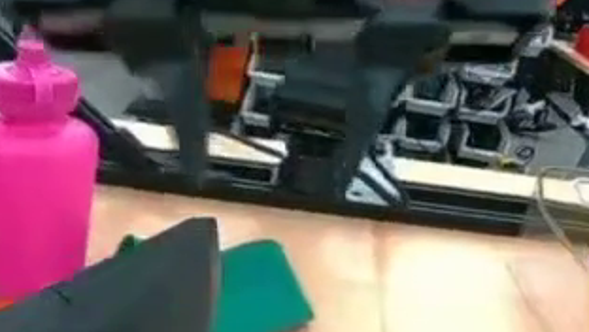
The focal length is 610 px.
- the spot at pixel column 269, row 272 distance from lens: 0.429m
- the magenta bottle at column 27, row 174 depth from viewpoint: 0.404m
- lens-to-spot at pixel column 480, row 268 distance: 0.547m
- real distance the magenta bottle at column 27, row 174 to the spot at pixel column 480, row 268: 0.371m
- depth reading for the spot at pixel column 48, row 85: 0.394m
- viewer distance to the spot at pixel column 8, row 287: 0.435m
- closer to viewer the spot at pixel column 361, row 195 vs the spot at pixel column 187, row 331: the spot at pixel column 187, row 331
